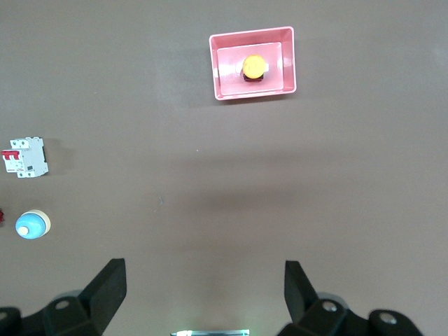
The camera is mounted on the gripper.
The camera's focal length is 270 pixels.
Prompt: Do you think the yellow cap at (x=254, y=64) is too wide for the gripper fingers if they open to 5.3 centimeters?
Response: no

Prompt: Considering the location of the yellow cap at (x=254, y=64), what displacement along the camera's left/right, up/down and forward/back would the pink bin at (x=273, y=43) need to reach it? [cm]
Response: left by 4.4 centimeters, down by 6.7 centimeters and back by 6.7 centimeters

